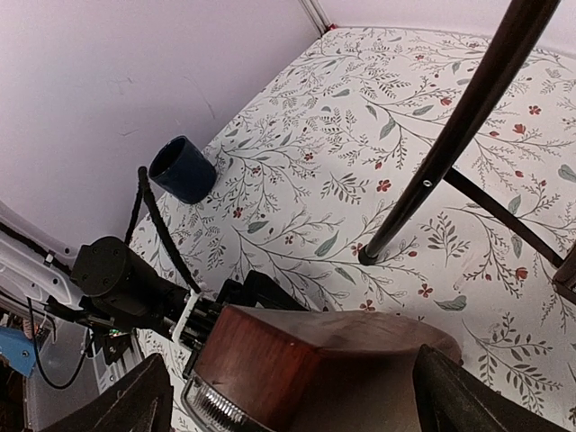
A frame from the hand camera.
Quick check: fingertips to the dark blue mug, along the approach axis, how far? I need it in centimeters. Roughly is fine. 37 cm
State the distance between the gripper fingertips and the small brown wooden pyramid metronome. I need it in centimeters. Roughly is fine. 3 cm
